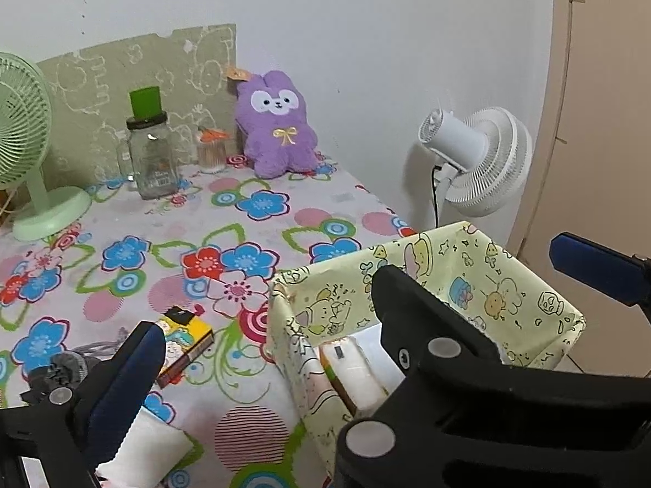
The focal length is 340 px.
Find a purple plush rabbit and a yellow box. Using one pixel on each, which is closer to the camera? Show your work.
Purple plush rabbit: pixel (278, 126), depth ≈ 58.5 cm
Yellow box: pixel (184, 341), depth ≈ 27.4 cm
Comparison: 27.4 < 58.5
Closer: yellow box
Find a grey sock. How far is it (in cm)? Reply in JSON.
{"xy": [63, 368], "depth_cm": 20.7}
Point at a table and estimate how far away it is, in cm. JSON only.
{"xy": [206, 231], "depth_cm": 46.6}
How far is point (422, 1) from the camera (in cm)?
65.6
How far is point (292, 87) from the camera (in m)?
0.632
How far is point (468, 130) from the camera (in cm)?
69.1
